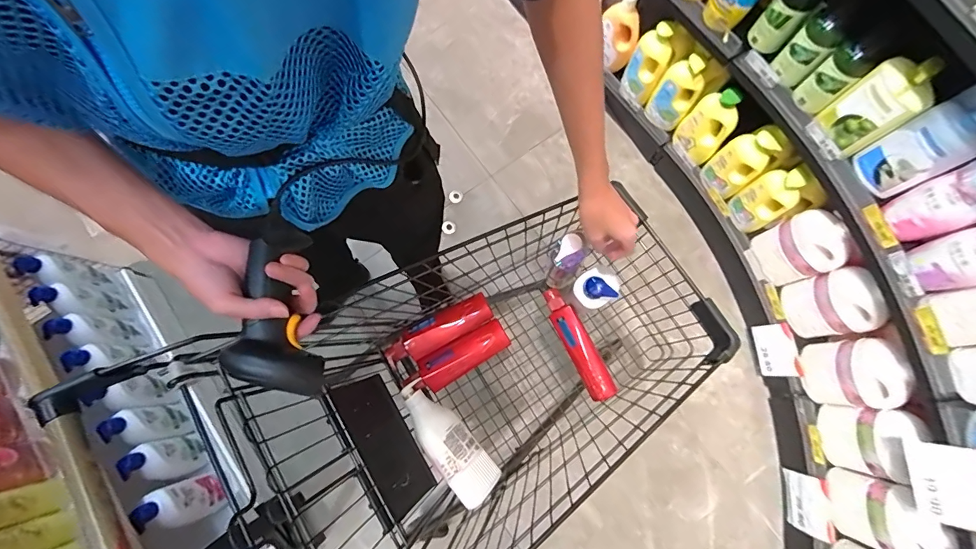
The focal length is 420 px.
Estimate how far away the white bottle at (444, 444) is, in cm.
79.7
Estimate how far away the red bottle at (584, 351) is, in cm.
84.4
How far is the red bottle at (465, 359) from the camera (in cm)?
86.9
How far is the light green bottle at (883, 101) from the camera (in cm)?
80.8
